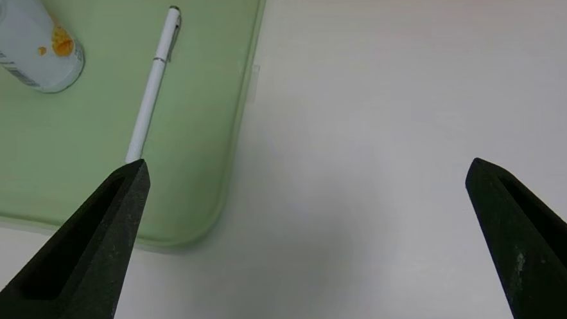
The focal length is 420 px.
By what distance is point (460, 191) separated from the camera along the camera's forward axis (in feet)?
0.862

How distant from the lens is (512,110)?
27.8 cm

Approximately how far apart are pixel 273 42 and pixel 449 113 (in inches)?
5.26

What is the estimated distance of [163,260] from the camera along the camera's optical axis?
0.265 metres

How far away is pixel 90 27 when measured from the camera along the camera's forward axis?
1.097ft

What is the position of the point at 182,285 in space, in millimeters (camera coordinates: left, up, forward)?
(64, -80, 258)

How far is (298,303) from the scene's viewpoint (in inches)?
9.75

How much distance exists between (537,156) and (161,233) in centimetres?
24.5

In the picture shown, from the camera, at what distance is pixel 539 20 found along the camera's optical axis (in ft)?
0.984

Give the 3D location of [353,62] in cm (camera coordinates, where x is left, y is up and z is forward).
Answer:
(-4.9, 6.8, 30.2)

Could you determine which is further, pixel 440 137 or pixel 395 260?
pixel 440 137

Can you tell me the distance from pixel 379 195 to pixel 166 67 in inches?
7.09

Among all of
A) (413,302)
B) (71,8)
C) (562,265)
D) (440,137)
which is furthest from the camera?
(71,8)

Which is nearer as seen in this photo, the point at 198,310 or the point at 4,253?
the point at 198,310

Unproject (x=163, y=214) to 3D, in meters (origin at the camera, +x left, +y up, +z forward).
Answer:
(0.080, -0.037, 0.274)

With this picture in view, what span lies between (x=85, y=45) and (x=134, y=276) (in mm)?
187

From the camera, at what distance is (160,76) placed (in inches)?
12.07

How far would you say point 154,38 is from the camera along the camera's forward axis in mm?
325

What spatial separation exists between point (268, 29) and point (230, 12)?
0.109ft

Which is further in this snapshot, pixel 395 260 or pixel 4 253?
pixel 4 253

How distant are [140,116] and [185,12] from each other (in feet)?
0.308

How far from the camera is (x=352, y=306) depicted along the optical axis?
0.244m

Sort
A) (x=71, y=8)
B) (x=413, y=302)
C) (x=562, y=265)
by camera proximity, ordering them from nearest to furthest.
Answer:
(x=562, y=265), (x=413, y=302), (x=71, y=8)
